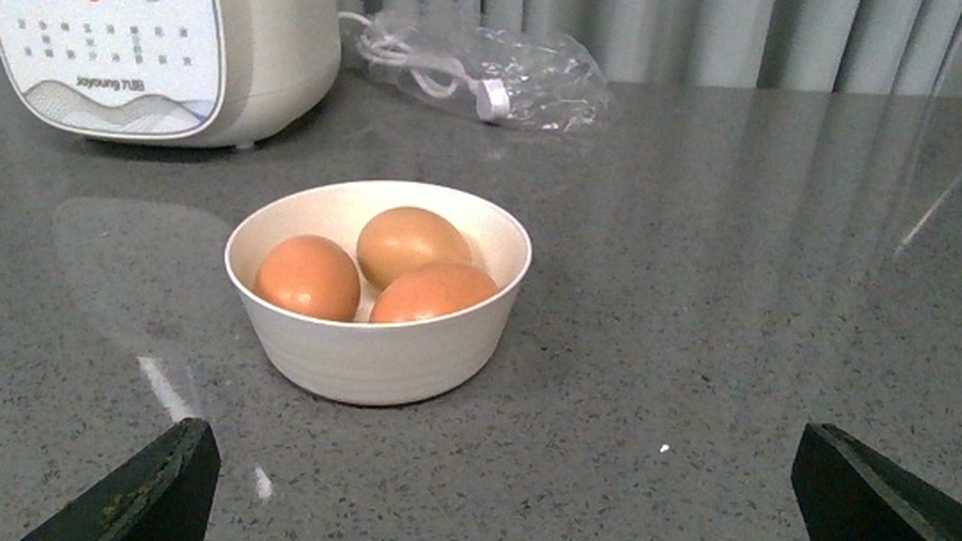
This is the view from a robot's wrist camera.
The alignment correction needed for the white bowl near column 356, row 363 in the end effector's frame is 1.4 inches left and 3.1 inches down.
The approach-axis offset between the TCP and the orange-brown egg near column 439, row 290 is 5.8 inches.
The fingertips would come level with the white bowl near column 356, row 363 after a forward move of 4.9 inches.
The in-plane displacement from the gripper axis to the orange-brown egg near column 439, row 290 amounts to 0.3 inches left and 2.4 inches down.
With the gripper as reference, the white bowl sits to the left.
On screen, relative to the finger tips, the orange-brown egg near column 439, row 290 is higher.
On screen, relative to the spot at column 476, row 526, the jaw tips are higher.
